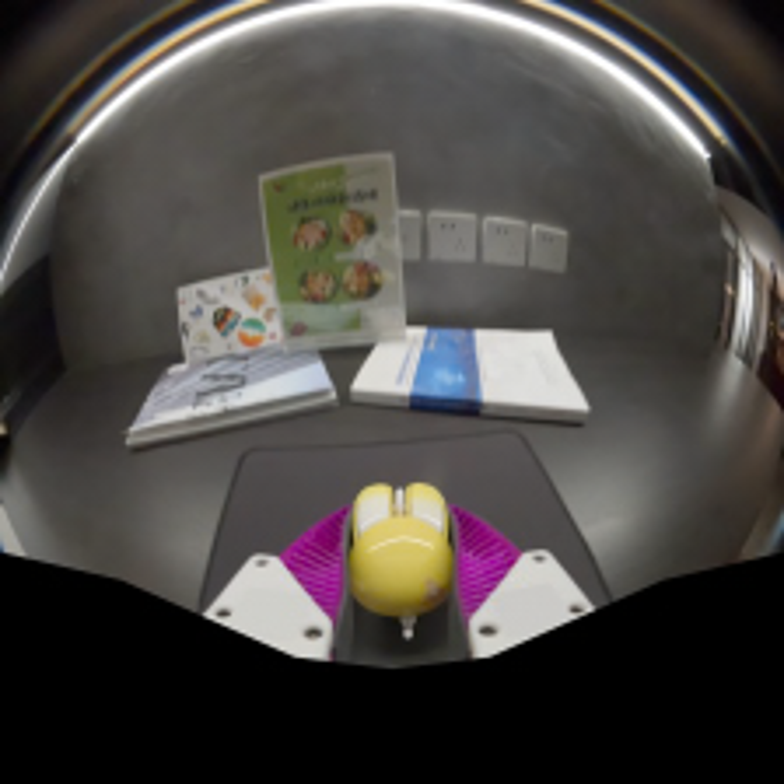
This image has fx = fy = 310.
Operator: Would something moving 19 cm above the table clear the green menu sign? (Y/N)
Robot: N
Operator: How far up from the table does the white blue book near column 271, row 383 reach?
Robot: 2.2 cm
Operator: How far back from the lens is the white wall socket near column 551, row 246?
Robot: 50.3 cm
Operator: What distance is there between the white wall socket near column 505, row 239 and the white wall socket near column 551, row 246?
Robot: 10.5 cm
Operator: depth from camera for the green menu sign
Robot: 43.1 cm
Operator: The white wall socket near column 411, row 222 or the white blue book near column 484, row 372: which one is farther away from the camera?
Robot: the white wall socket
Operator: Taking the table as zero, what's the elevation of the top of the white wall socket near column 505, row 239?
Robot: 23.0 cm
